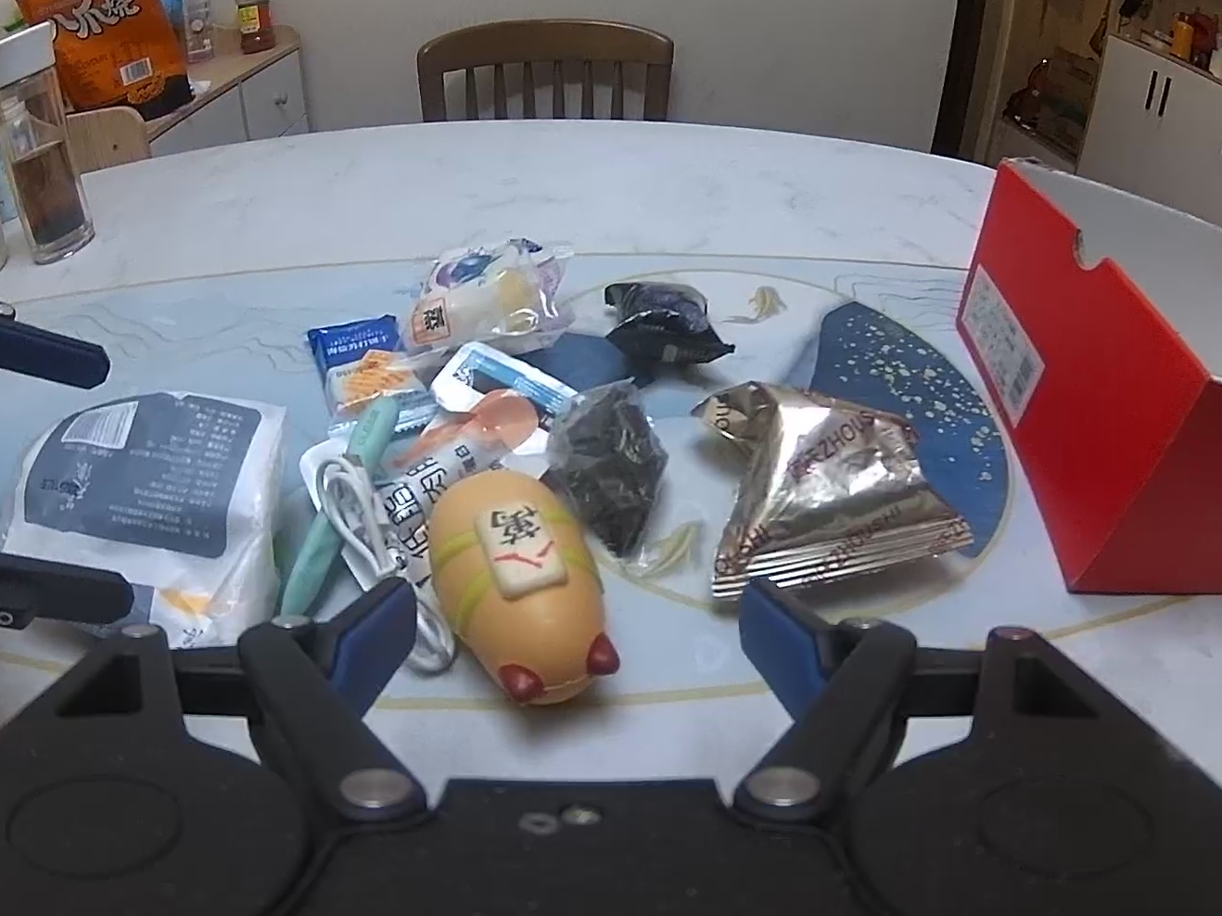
the tan plush toy, width
[cm]
4.5 cm
I want to know how far the silver foil bag is from the camera. [cm]
21.8 cm
